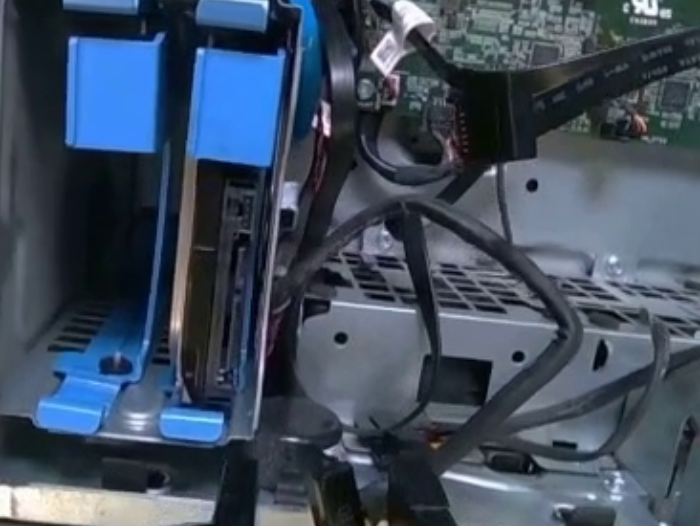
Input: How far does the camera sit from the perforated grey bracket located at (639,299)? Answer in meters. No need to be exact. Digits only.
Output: 0.32
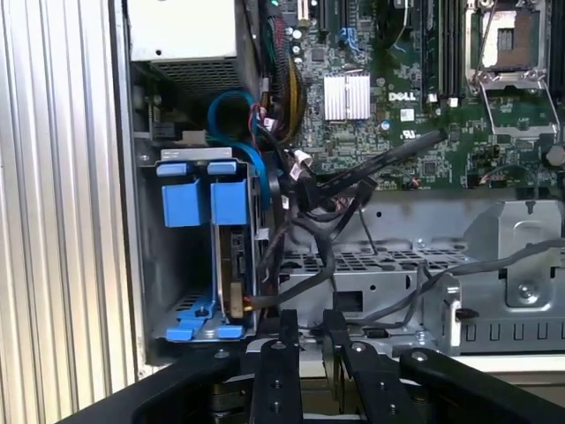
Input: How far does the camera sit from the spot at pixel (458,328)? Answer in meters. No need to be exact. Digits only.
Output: 0.22
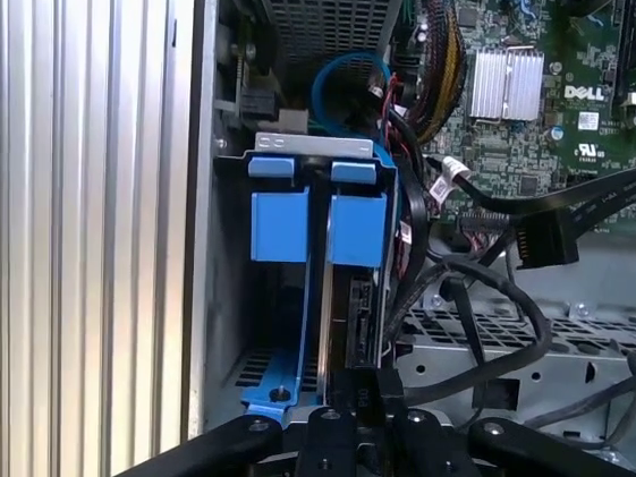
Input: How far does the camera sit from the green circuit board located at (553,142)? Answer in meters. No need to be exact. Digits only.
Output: 0.30
